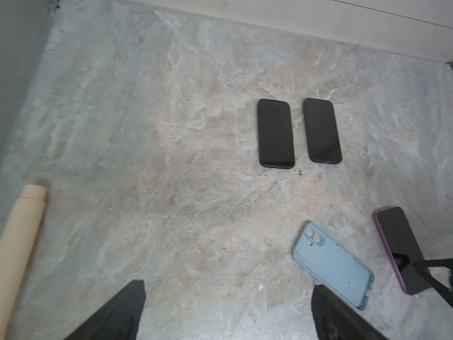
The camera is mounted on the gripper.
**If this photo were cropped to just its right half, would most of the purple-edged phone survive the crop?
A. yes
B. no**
A. yes

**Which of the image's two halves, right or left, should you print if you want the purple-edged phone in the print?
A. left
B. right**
B. right

